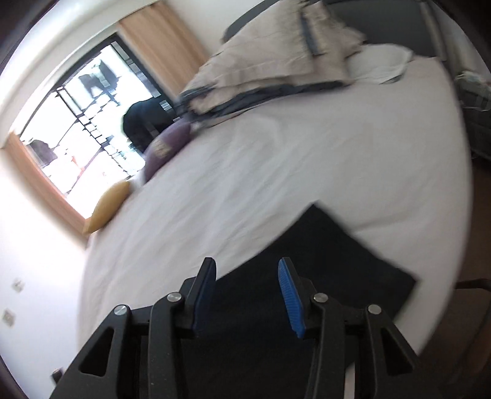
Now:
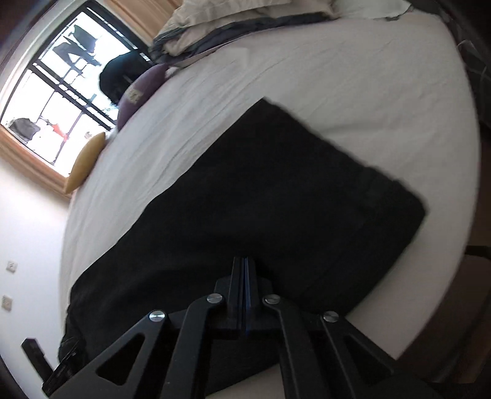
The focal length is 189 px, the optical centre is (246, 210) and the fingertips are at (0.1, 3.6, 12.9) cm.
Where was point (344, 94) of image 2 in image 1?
[367, 189]
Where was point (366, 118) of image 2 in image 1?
[383, 212]
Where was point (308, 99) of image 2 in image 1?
[342, 196]
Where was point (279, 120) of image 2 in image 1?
[325, 224]
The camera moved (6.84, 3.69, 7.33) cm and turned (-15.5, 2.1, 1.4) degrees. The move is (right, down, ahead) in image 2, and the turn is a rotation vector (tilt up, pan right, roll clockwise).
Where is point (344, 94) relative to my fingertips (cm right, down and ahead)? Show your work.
In image 1: (367, 189)
Lens distortion: too large to triangulate
Estimated depth: about 18.3 cm
Right of the camera: about 12.4 cm
Down from the camera: about -14.7 cm
From the fingertips = (right, down, depth) - fingertips = (12.4, -14.7, 18.3) - (0.1, 3.6, 12.9) = (12.3, -18.3, 5.4) cm
Between the fingers? no
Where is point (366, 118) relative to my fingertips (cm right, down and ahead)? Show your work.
In image 1: (383, 212)
Lens distortion: too large to triangulate
Estimated depth: about 15.7 cm
Right of the camera: about 13.0 cm
Down from the camera: about -10.1 cm
From the fingertips = (right, down, depth) - fingertips = (13.0, -10.1, 15.7) - (0.1, 3.6, 12.9) = (12.9, -13.7, 2.8) cm
Between the fingers? no
